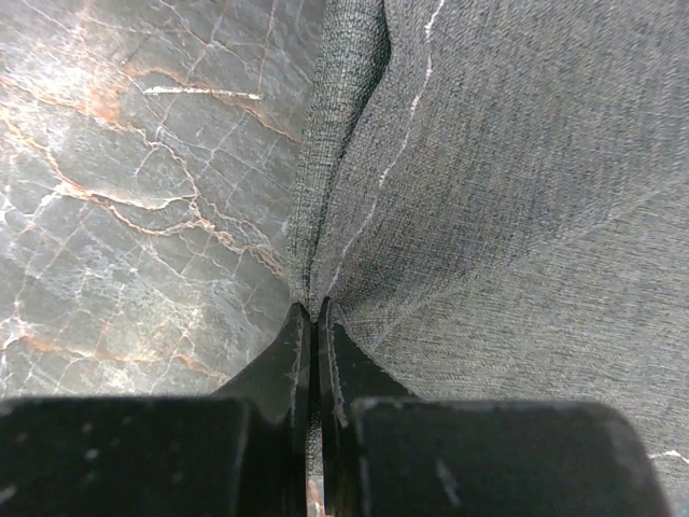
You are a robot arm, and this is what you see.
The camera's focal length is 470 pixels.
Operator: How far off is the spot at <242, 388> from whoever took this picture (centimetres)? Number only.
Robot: 8.0
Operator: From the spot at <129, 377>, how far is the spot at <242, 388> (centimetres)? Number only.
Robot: 9.9
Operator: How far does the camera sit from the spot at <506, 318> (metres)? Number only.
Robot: 0.178
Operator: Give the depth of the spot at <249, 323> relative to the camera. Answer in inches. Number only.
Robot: 6.3
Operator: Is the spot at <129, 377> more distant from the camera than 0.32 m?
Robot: no
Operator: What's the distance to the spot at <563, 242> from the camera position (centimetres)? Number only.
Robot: 17.1
